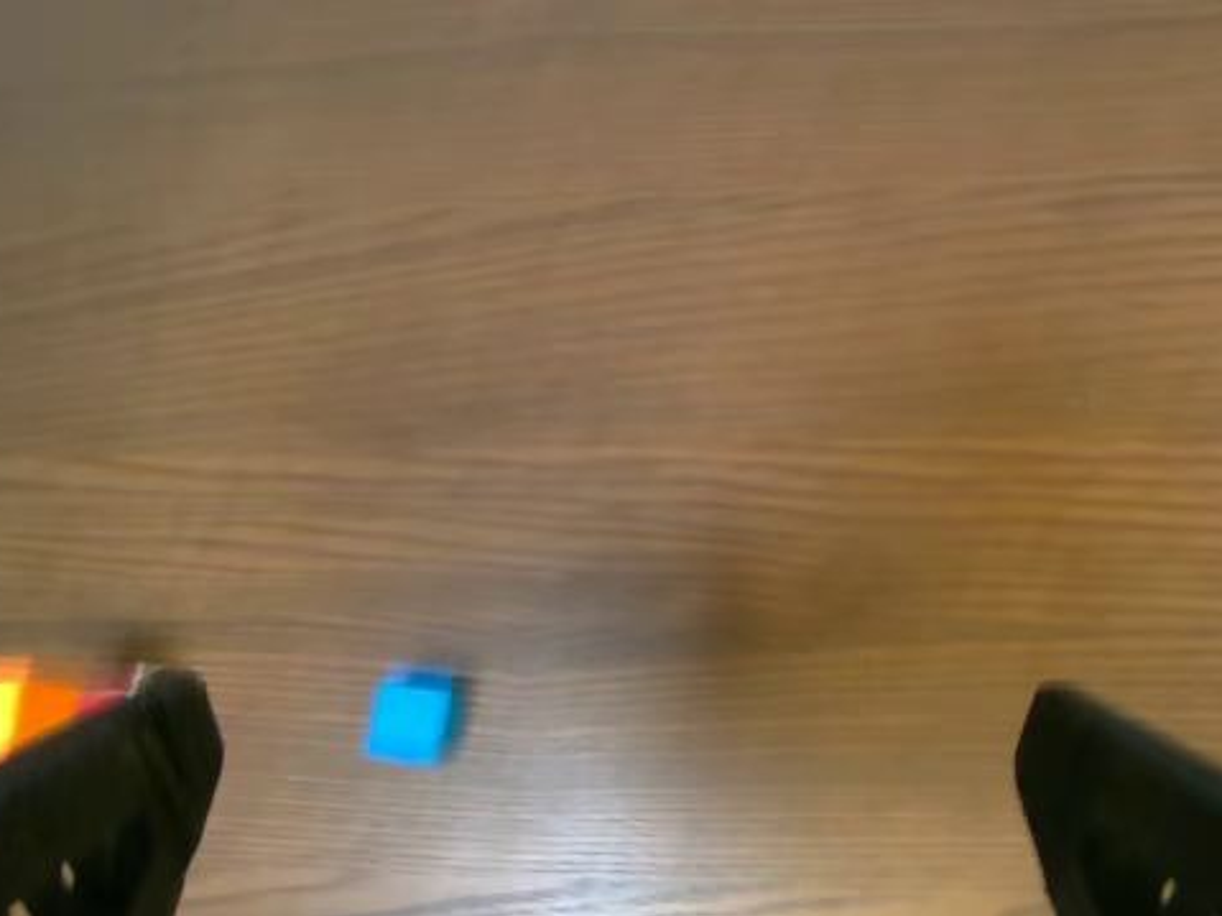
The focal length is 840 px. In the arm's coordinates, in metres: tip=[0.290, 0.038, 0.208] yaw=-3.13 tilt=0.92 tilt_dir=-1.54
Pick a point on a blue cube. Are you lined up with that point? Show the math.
Blue cube: pixel (414, 728)
Going straight down, the gripper lands at: (681, 736)
Gap right in the image ≈ -0.093 m
Gap up in the image ≈ 0.001 m
Image right, in the arm's axes = (cos(yaw), sin(yaw)) = (cos(-3.13), sin(-3.13)) = (-1.000, -0.012)
Image up, in the arm's axes = (-sin(yaw), cos(yaw)) = (0.012, -1.000)
Move = gap right × image right + gap up × image up = -0.093 × (-1.000, -0.012) + 0.001 × (0.012, -1.000) = (0.093, 0.000) m
Target = tip + move = (0.290, 0.038) + (0.093, 0.000) = (0.383, 0.038) m
Distance to move = √(0.093² + 0.000²) = 0.093 m
Lined up (within 0.02 m)? 0.093 ≥ 0.02, so no
